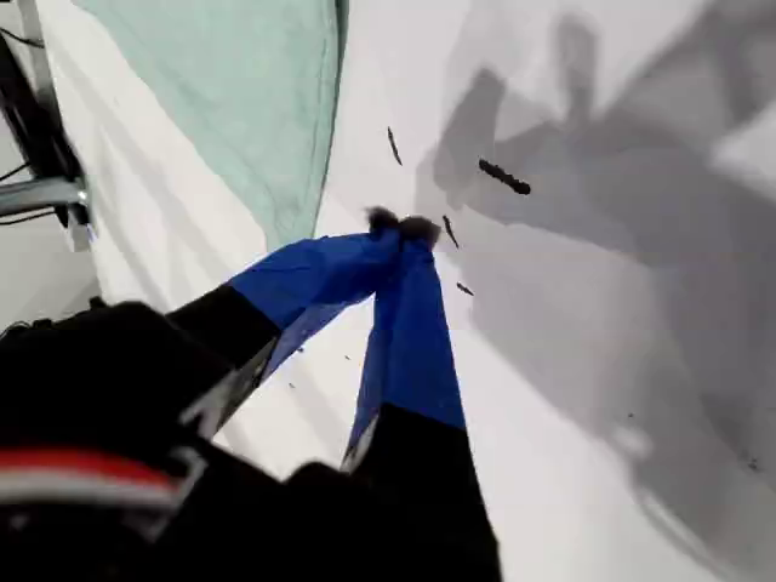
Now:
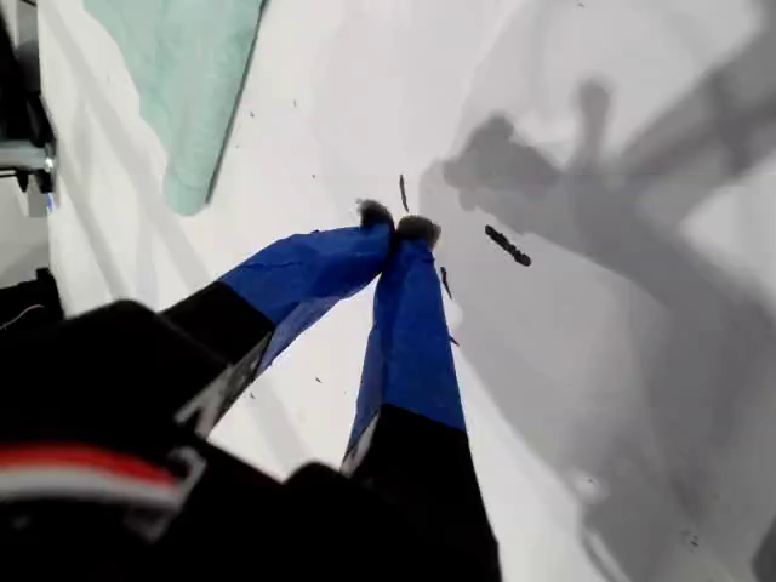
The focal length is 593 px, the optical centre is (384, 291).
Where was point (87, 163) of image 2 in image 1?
[114, 188]
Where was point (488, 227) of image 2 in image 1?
[481, 161]
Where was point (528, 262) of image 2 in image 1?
[527, 190]
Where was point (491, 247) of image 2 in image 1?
[489, 183]
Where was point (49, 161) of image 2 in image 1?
[81, 194]
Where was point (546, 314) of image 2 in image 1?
[555, 243]
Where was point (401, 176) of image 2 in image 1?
[389, 128]
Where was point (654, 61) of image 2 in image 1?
out of view
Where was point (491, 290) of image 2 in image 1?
[496, 229]
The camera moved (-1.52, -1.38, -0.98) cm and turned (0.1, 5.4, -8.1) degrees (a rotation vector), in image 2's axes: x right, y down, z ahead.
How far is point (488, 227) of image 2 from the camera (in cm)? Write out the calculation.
Same point in image 1: (481, 161)
Lens distortion: small
Without the rotation = (481, 161) rotated by (-0.1, -5.4, 8.1) degrees = (441, 175)
Parallax in y = 175 - 227 = -52 px
Pixels from centre = 175 - 291 = -116 px
Depth = (focal length × move down - pixels from centre × move ahead) / parallax = (593 × (-1.38) - (-116) × (-0.98)) / (-52) = (-818.34 - 113.68) / (-52) = -932.02 / (-52) = 17.9 cm
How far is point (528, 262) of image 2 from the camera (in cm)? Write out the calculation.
Same point in image 1: (527, 190)
Lens distortion: small
Without the rotation = (527, 190) rotated by (-0.1, -5.4, 8.1) degrees = (482, 210)
Parallax in y = 210 - 262 = -52 px
Pixels from centre = 210 - 291 = -81 px
Depth = (focal length × move down - pixels from centre × move ahead) / parallax = (593 × (-1.38) - (-81) × (-0.98)) / (-52) = (-818.34 - 79.38) / (-52) = -897.72 / (-52) = 17.3 cm
